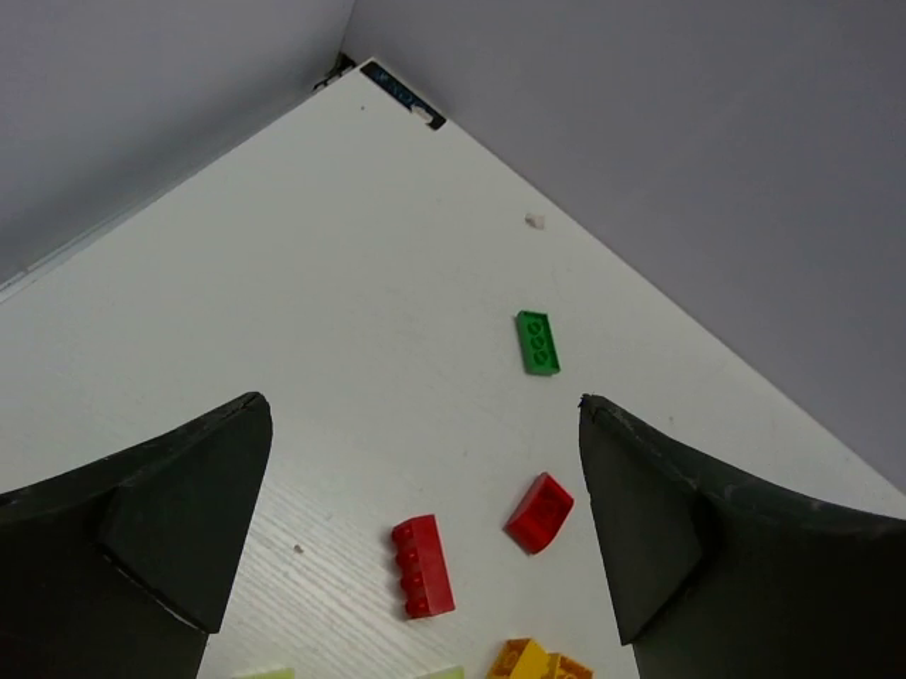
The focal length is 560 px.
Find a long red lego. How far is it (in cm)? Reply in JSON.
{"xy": [416, 538], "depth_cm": 37.6}
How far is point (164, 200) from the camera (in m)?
0.45
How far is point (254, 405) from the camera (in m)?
0.14
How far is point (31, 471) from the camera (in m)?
0.33
